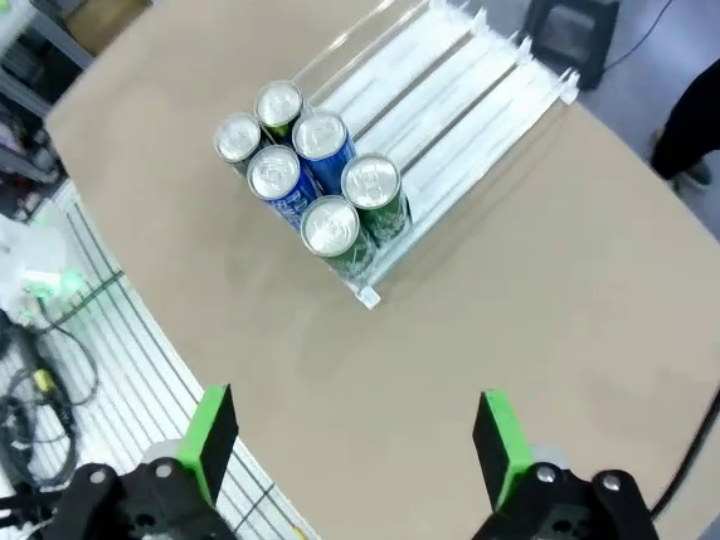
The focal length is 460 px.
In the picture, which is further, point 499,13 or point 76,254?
point 499,13

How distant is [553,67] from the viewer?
143.6cm

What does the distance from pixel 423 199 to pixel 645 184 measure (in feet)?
0.926

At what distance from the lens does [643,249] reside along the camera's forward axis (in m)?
0.461

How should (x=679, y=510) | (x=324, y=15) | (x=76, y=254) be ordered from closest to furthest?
(x=679, y=510), (x=324, y=15), (x=76, y=254)

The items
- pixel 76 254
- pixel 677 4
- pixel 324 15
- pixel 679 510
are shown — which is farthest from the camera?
pixel 677 4

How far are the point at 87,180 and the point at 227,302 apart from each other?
1.138 feet

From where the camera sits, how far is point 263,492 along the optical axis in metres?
0.622

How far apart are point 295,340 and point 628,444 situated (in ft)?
1.345

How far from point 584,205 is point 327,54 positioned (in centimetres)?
39.6

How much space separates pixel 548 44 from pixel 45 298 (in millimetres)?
1753

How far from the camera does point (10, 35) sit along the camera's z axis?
1083mm

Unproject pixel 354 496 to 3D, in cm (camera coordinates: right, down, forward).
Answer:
(-0.5, 25.8, 47.2)

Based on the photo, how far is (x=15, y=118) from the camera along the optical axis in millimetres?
1560

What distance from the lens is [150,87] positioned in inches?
25.28

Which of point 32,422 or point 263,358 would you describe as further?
point 32,422

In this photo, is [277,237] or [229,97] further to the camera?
[229,97]

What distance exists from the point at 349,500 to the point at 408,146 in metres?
0.422

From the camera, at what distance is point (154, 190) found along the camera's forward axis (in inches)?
23.65

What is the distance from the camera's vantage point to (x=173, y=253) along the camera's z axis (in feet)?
1.884

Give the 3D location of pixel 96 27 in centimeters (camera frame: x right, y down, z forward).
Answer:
(-107.8, -100.7, 144.8)

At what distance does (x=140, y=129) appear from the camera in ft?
2.064

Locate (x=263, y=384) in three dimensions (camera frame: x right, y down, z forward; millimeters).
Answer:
(-114, 136, 517)
